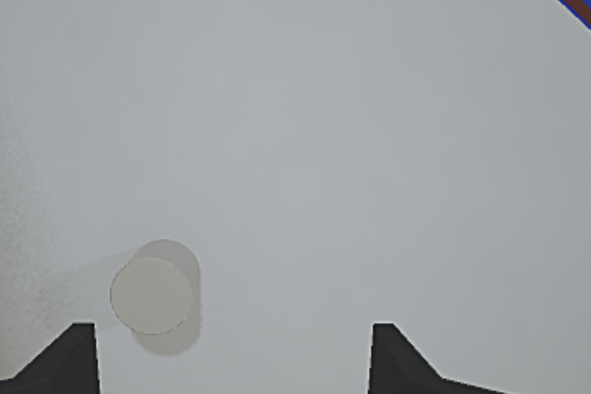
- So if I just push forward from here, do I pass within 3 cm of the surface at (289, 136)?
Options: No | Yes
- No
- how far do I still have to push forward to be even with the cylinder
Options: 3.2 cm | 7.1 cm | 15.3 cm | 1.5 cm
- 7.1 cm
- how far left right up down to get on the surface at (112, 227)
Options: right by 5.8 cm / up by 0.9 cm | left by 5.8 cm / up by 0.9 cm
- left by 5.8 cm / up by 0.9 cm
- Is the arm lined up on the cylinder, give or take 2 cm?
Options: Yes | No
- No
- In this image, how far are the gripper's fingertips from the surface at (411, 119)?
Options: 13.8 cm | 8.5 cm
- 13.8 cm
